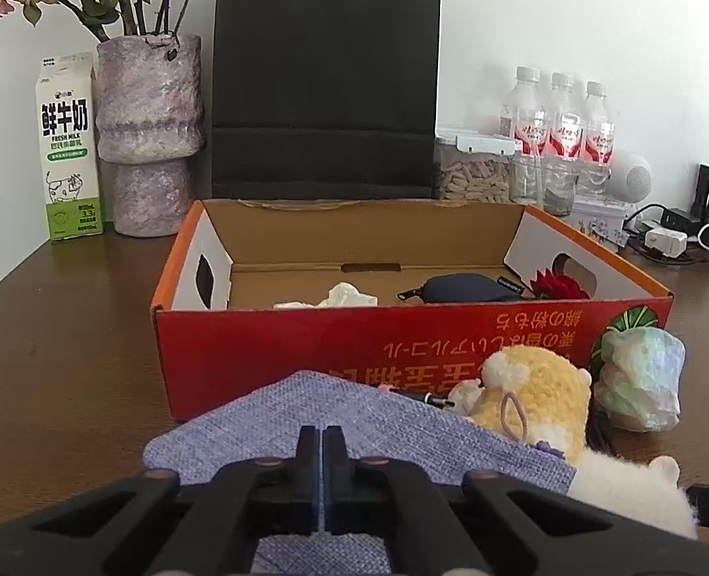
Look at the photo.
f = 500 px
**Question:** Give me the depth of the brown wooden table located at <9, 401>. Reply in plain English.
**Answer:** 26.3 centimeters, roughly.

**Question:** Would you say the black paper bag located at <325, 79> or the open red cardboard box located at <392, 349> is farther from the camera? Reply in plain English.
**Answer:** My answer is the black paper bag.

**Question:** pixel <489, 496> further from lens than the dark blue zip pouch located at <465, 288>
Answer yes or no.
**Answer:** no

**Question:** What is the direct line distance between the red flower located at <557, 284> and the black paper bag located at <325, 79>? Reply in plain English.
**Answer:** Around 33.6 centimeters.

